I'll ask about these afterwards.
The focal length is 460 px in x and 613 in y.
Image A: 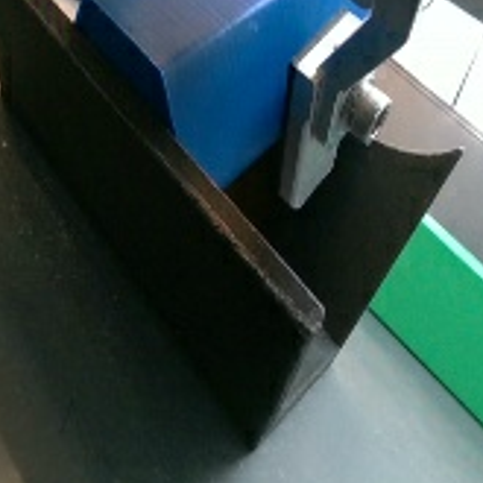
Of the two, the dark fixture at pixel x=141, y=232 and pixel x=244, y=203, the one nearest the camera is the dark fixture at pixel x=141, y=232.
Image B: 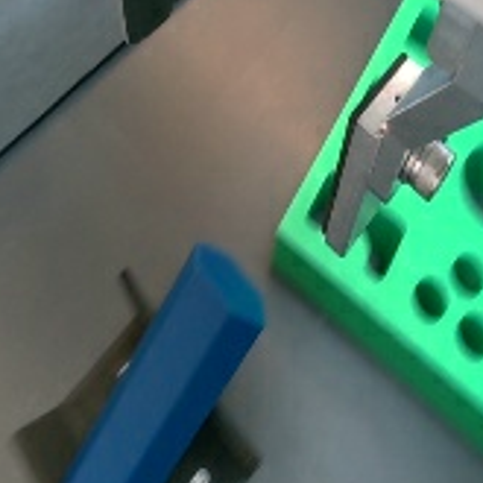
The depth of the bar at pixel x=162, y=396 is 24 cm.
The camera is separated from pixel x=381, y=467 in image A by 15 cm.
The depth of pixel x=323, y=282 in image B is 33 cm.
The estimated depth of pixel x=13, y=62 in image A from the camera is 12 cm.
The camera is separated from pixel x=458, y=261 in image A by 26 cm.
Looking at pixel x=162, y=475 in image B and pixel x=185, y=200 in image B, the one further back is pixel x=185, y=200 in image B.
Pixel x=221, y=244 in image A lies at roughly 8 cm from the camera.
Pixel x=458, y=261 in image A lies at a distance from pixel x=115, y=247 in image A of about 21 cm.
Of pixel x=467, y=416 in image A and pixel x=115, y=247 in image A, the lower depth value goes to pixel x=115, y=247 in image A.
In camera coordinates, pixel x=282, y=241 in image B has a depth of 33 cm.
